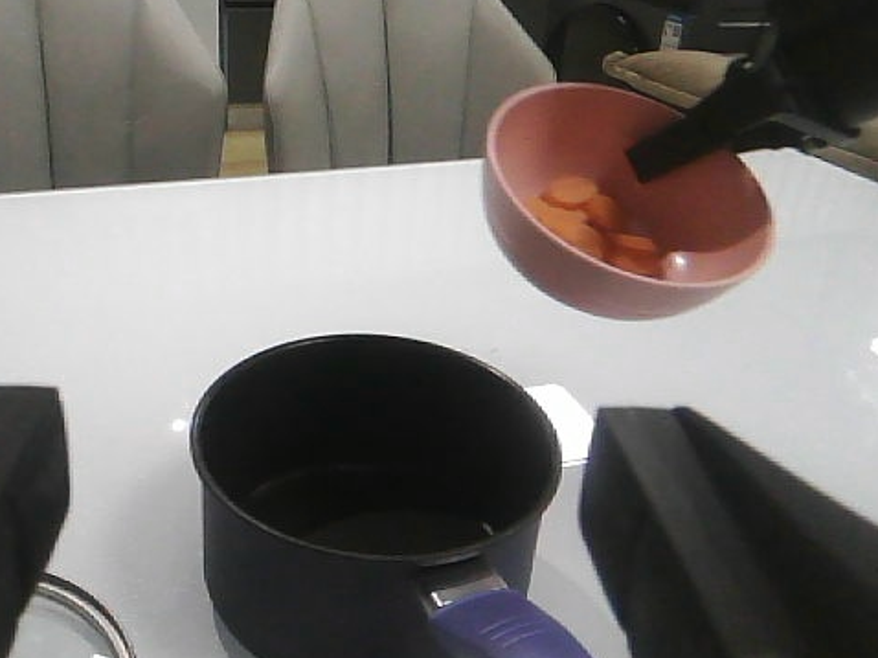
From the image, the width of the bowl near column 706, row 215 is estimated at 0.132 m.
The camera's distance to the pot near column 379, row 473 comes out to 0.506 m.
